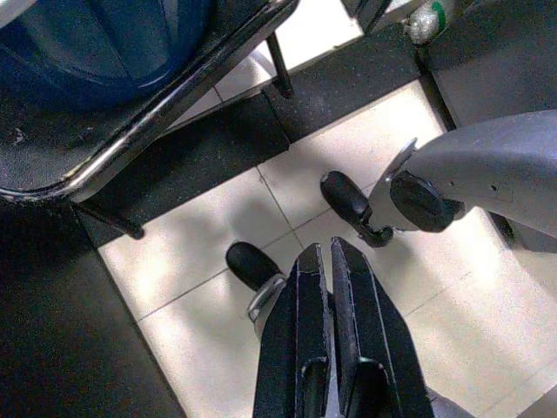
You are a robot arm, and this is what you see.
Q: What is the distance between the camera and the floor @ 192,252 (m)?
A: Approx. 0.670 m.
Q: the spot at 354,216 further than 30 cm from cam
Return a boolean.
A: True
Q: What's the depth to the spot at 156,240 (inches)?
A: Approx. 25.9 in.
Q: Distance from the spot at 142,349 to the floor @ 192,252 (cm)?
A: Approx. 19.4 cm.
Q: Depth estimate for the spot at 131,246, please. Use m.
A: Approx. 0.650 m.
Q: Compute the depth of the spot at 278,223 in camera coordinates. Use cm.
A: Approx. 70.4 cm.
